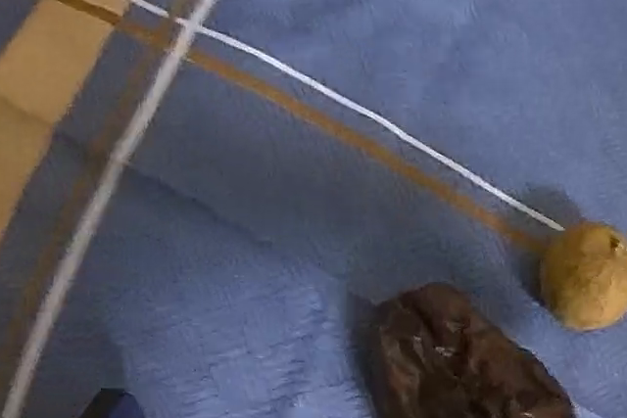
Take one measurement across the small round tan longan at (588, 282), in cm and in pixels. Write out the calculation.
True span ≈ 2.6 cm
Opposite edges: (588, 221), (588, 331)
Apparent span = 331 − 221 = 110 px
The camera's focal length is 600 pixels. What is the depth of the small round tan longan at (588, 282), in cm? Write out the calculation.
Depth = focal length × true span ÷ apparent span = 600 × 2.6 ÷ 110 = 14.2 cm
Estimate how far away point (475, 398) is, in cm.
11.4
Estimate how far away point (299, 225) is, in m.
0.139
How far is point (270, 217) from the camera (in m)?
0.138
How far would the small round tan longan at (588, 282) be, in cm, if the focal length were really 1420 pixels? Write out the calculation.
Depth = focal length × true span ÷ apparent span = 1420 × 2.6 ÷ 110 = 33.6 cm
